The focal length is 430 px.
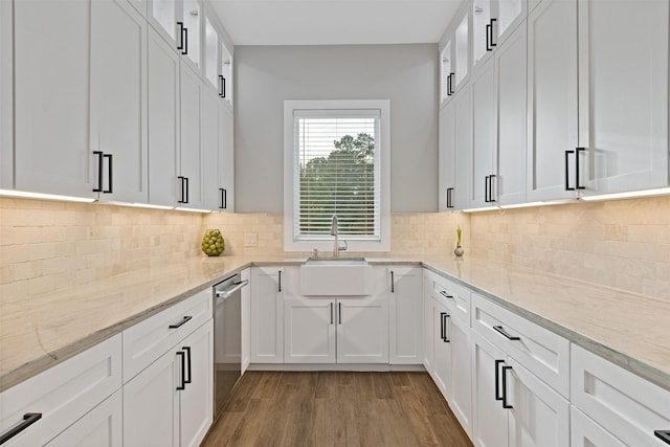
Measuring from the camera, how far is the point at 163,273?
8.53 feet

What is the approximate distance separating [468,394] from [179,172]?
83.1 inches

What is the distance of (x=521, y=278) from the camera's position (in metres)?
2.33

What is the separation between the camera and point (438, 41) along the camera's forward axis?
12.8ft

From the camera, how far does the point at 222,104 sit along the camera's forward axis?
361 centimetres

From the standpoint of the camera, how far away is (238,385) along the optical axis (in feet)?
10.5

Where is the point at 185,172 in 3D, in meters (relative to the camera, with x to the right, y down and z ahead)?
(-0.97, -0.33, 2.78)

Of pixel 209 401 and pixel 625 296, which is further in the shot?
pixel 209 401

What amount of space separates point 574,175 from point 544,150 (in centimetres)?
30

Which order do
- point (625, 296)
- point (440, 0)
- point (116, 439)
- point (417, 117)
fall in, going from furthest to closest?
point (417, 117)
point (440, 0)
point (625, 296)
point (116, 439)

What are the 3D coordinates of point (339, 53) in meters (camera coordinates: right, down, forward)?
(0.04, -1.57, 3.96)

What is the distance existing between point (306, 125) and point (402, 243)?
1427mm

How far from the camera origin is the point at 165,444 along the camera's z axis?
1.78 meters

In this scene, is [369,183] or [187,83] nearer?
[187,83]

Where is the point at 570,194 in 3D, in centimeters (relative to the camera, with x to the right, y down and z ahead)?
(97, -12, 177)

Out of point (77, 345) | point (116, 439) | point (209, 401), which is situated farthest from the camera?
point (209, 401)

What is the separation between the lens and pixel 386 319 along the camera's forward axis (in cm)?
345

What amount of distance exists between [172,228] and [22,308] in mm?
1797

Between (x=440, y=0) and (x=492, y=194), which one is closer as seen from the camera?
(x=492, y=194)

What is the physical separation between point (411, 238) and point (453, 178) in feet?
2.42

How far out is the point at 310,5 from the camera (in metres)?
3.25

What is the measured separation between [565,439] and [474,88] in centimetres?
231

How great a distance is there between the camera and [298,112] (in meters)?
4.00
